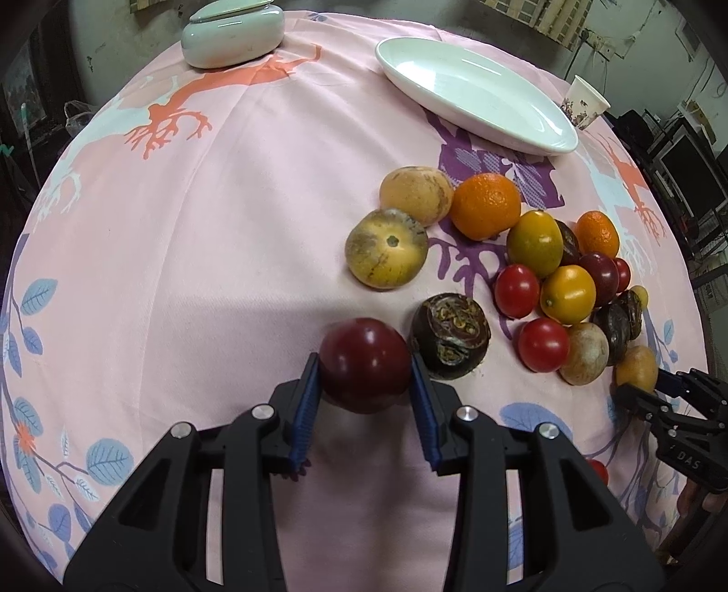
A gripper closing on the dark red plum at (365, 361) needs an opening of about 3.5 centimeters.
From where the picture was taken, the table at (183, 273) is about 12.9 centimeters away.
